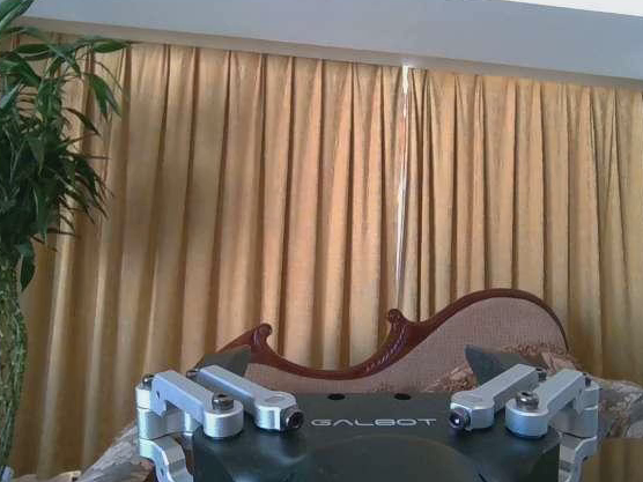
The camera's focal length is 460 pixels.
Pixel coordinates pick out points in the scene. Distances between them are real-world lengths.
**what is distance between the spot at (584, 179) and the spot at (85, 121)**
Around 2.733 metres

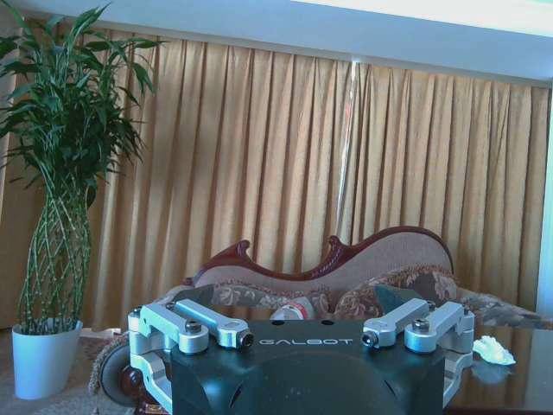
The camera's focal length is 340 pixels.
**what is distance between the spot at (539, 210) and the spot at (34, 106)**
Around 3.626 metres

